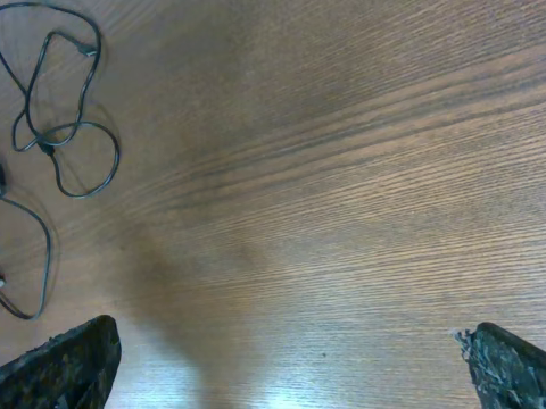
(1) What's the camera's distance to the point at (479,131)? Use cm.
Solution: Roughly 19.5cm.
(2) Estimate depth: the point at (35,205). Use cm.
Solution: Roughly 45.6cm.
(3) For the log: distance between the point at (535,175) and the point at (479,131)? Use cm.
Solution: Roughly 3.7cm.
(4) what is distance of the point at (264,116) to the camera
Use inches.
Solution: Roughly 10.6in.
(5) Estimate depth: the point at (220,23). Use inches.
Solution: Roughly 11.0in.
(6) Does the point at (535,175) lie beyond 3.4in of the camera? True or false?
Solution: True.
